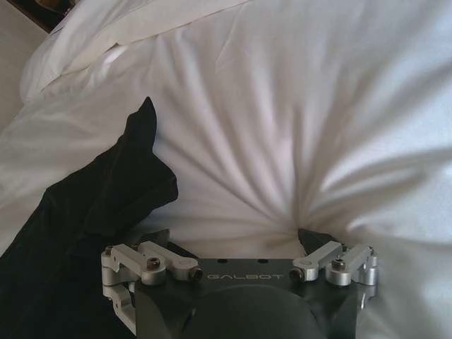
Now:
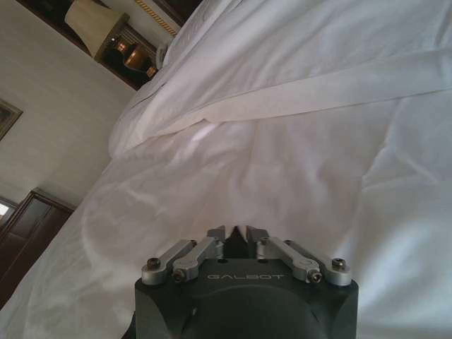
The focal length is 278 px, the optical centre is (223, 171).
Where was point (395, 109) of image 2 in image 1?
[240, 9]
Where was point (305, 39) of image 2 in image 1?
out of view
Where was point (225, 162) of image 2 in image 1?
[130, 71]
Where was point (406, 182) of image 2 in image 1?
[236, 53]
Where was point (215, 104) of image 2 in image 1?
[122, 20]
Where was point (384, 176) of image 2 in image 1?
[226, 52]
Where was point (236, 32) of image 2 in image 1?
out of view
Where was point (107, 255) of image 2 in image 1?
[20, 169]
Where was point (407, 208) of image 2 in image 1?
[233, 67]
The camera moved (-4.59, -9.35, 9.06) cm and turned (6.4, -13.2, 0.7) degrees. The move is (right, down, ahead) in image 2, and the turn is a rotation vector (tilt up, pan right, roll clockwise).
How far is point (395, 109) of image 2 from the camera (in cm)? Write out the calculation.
Same point in image 1: (240, 9)
Lens distortion: small
With the camera's turn undone = (240, 9) rotated by (-6.4, 13.2, -0.7) degrees = (302, 42)
Shift in x = 302 - 395 = -93 px
Pixels from centre = 302 - 223 = 79 px
Depth = (focal length * move right - pixels from centre * move ahead) / shift = (278 * (-4.59) - 79 * 9.06) / (-93) = (-1276.02 - 715.74) / (-93) = -1991.76 / (-93) = 21.4 cm
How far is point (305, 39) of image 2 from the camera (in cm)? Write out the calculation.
Same point in image 1: out of view, so can't triangulate
Depth ~ 27.2 cm
